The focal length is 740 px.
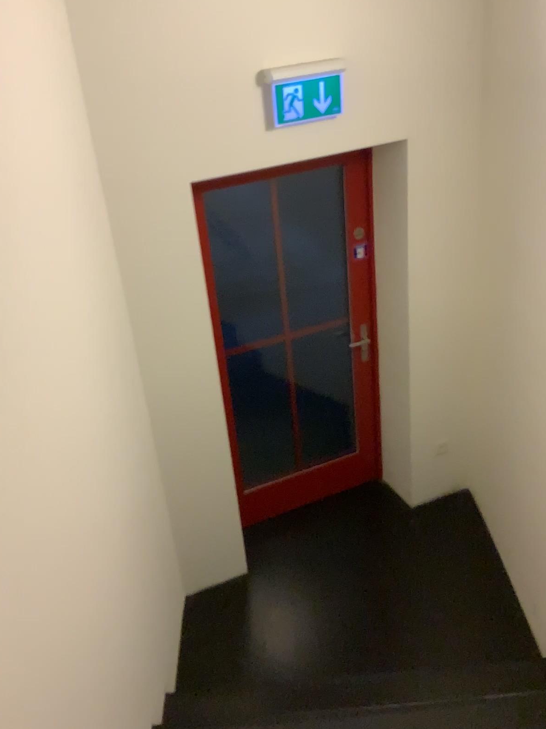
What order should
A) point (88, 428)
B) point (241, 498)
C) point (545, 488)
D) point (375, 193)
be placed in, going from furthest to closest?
point (241, 498) → point (375, 193) → point (545, 488) → point (88, 428)

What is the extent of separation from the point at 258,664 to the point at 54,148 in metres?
2.41

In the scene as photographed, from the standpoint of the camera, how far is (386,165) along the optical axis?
3.42 metres

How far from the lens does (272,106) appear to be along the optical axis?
2.97m

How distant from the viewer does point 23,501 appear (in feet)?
5.69

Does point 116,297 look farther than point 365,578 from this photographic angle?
No

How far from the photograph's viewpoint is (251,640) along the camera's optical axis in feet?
11.8

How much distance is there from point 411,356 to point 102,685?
232cm

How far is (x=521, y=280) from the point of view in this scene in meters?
3.03

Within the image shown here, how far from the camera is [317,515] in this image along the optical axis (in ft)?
14.3

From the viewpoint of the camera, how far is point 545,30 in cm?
251

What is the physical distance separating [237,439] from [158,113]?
6.85ft

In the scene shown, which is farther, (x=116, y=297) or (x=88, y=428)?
(x=116, y=297)

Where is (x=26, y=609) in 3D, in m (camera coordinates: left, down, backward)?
(0.56, 0.55, -1.71)

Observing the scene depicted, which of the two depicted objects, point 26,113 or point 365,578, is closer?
point 26,113

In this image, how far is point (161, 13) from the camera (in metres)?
2.67

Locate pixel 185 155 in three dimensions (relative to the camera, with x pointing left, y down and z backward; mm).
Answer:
(348, -833, -2939)

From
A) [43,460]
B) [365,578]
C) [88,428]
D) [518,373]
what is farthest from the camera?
[365,578]

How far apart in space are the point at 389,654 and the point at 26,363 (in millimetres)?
2297

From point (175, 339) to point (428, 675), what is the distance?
177 centimetres

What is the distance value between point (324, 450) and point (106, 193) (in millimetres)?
2351

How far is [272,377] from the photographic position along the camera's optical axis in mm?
4263

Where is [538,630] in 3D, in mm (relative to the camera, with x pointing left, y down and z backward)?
(-1160, 1157, -3268)
